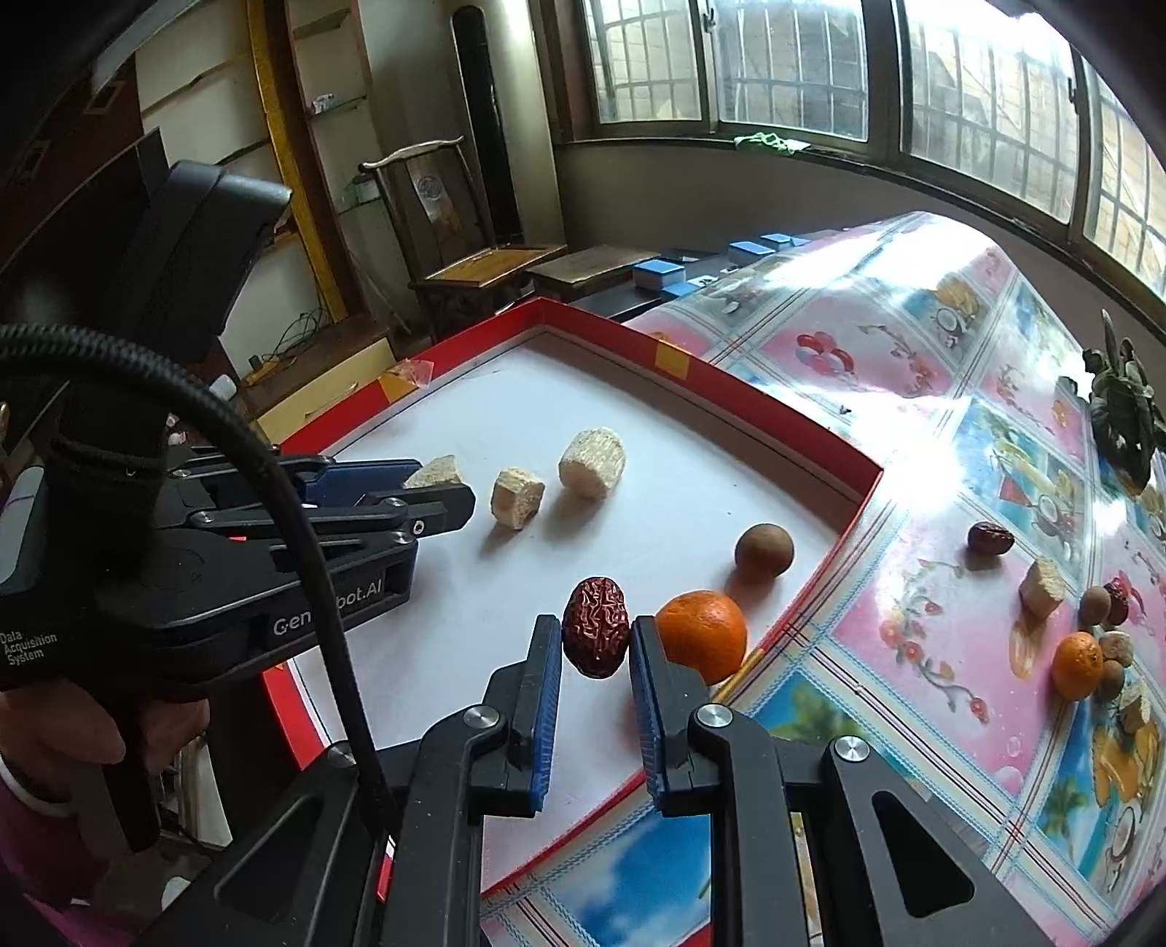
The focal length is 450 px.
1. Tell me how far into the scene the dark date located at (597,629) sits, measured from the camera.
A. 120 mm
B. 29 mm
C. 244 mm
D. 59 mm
A
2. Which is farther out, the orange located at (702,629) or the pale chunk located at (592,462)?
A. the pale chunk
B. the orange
A
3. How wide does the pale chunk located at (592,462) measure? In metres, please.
0.027 m
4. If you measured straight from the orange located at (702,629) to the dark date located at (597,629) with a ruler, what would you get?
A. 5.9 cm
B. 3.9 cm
B
